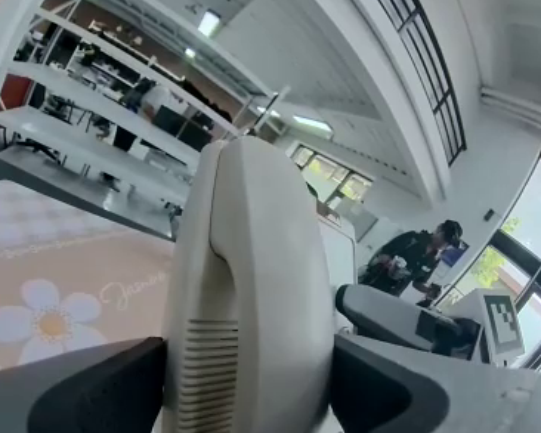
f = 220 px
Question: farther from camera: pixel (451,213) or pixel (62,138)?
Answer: pixel (451,213)

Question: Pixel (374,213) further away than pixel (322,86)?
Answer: yes

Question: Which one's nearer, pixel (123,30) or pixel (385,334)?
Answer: pixel (385,334)

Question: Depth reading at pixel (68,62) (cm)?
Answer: 352

